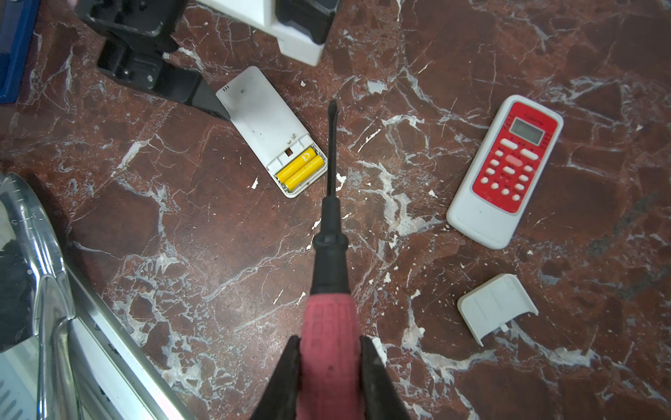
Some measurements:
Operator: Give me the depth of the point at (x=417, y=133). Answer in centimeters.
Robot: about 24 centimeters
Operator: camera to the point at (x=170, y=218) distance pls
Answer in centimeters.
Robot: about 24 centimeters
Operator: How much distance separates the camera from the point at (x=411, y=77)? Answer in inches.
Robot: about 10 inches
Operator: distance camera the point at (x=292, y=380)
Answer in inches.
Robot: about 3 inches
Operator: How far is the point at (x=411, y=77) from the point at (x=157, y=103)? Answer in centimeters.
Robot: about 28 centimeters
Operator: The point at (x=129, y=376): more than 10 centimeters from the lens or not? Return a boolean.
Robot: true
